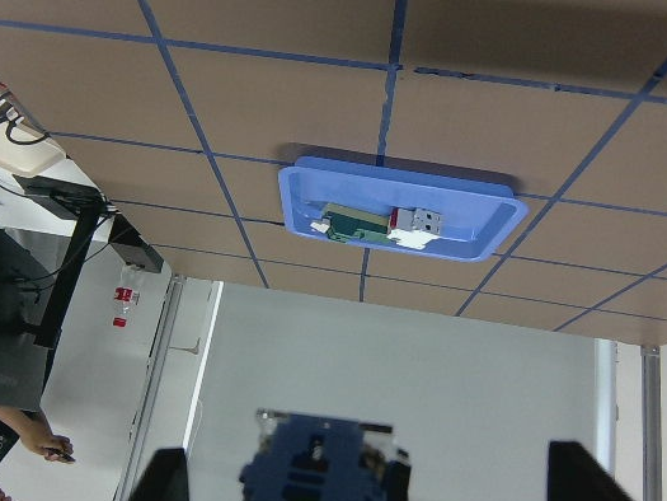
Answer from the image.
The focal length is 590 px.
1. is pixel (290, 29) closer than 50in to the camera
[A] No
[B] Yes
[B]
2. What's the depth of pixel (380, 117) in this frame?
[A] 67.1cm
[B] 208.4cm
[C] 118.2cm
[A]
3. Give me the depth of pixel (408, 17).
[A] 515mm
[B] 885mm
[A]
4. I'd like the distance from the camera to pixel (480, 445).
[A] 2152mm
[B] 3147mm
[A]
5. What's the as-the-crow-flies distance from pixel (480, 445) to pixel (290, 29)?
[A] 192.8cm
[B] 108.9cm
[A]
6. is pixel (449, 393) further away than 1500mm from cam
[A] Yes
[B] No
[A]
